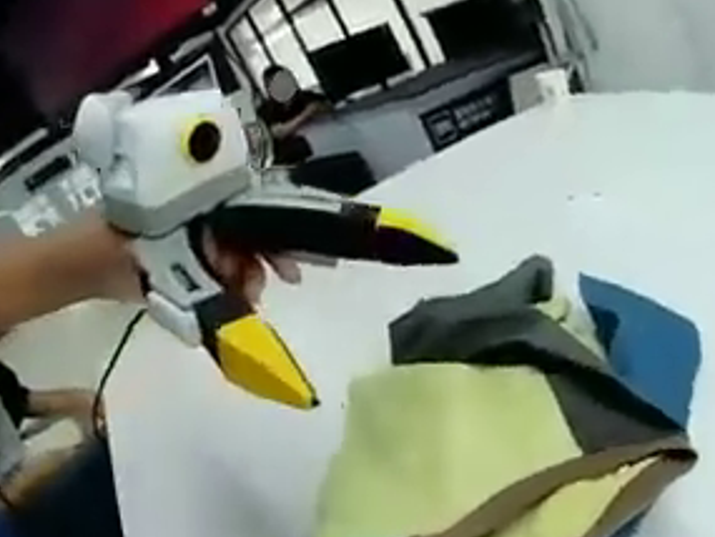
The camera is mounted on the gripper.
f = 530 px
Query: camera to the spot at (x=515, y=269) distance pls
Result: 18.5 inches
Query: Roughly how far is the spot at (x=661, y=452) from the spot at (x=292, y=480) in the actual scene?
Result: 10.1 inches
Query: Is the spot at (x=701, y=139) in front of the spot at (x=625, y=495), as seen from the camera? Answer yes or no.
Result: No
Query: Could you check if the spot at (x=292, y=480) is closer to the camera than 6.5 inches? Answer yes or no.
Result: No
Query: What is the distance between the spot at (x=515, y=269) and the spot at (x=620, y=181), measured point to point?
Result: 10.8 inches
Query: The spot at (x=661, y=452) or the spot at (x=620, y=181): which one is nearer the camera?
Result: The spot at (x=661, y=452)
